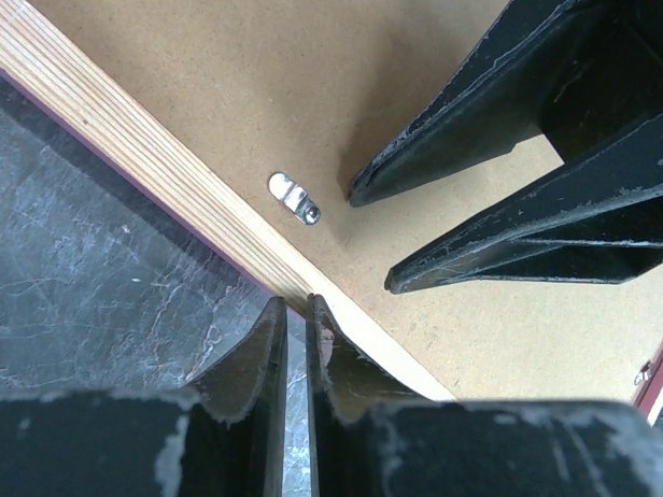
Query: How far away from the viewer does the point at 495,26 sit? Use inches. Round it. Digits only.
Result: 5
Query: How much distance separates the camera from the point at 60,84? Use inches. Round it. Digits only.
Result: 4
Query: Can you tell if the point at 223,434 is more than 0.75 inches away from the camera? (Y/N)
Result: Y
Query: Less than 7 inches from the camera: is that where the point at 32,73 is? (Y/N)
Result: Y
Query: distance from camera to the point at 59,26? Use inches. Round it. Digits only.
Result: 4
